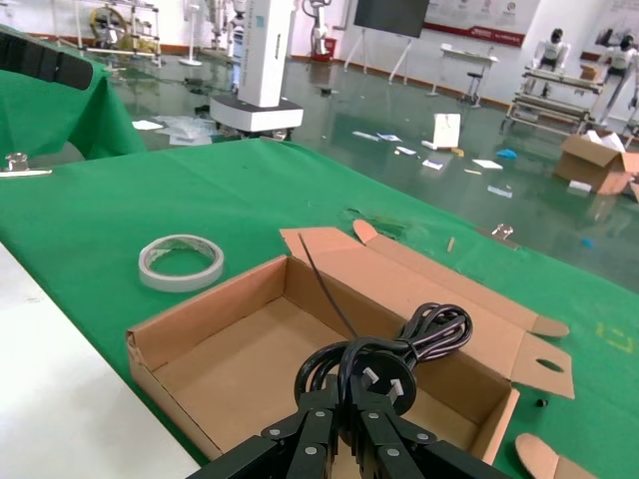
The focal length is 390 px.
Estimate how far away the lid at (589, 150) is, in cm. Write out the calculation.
True size ≈ 46.2 cm
Edge pixels: (565, 141), (612, 160)
Apparent size = √((612 - 565)² + (160 - 141)²) = 51 px
Depth = focal length · true size / apparent size = 390 · 46.2 / 51 = 353.3 cm
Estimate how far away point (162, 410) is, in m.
0.29
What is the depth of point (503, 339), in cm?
39.9
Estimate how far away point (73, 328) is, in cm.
33.9
